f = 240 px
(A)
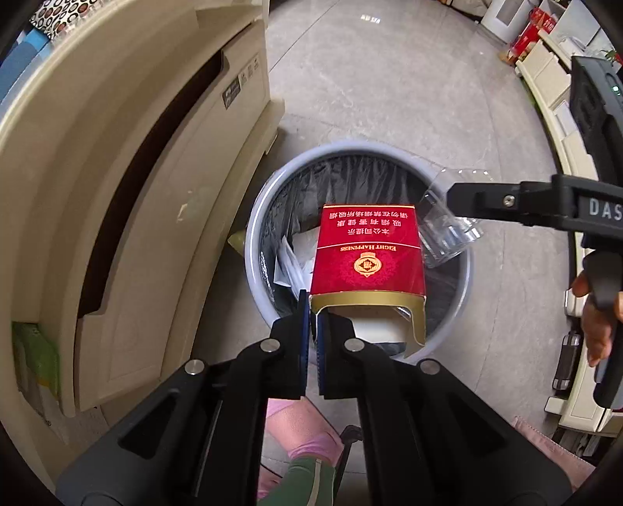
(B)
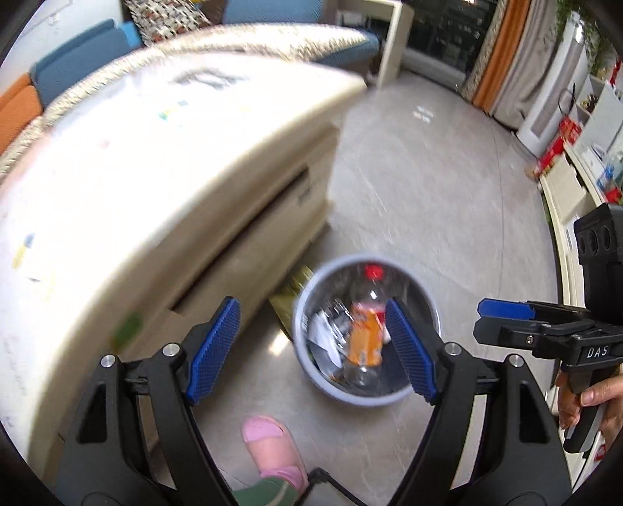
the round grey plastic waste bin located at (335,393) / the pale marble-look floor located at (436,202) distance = 82.9 centimetres.
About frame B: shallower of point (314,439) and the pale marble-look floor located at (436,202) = Point (314,439).
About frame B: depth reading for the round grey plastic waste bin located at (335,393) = 27.2 centimetres.
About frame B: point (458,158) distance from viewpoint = 108.6 centimetres.
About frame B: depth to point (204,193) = 18.4 centimetres.
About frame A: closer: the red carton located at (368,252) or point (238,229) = The red carton located at (368,252).
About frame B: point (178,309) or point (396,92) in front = Point (178,309).
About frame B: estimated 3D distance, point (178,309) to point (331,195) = 64.0 centimetres.
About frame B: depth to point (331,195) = 81.0 centimetres.
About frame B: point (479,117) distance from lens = 164.5 centimetres.
